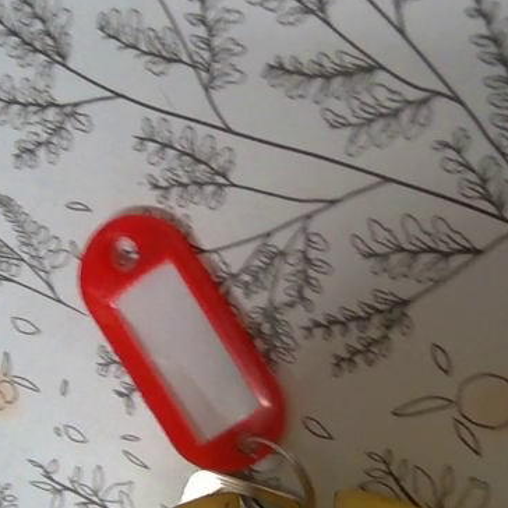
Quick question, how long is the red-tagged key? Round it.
2 inches
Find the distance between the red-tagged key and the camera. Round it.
4 inches
